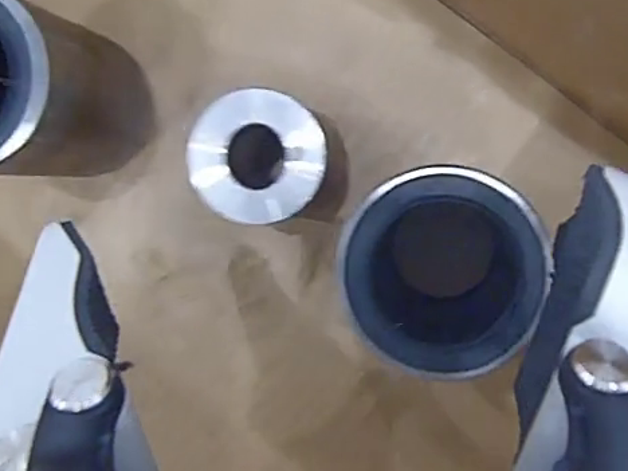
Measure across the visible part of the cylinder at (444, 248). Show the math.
Actual span ≈ 4.9 cm
Opposite edges: (444, 167), (444, 377)
Span in pixels = 377 − 167 = 210 px
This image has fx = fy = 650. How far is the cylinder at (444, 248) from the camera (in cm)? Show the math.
Depth = focal length × actual span ÷ span in pixels = 650 × 4.9 ÷ 210 = 15.2 cm
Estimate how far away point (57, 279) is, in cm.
10.2
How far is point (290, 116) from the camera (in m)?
0.174
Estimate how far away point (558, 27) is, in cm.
16.4
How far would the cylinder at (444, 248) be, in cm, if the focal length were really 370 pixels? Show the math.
Depth = focal length × actual span ÷ span in pixels = 370 × 4.9 ÷ 210 = 8.6 cm
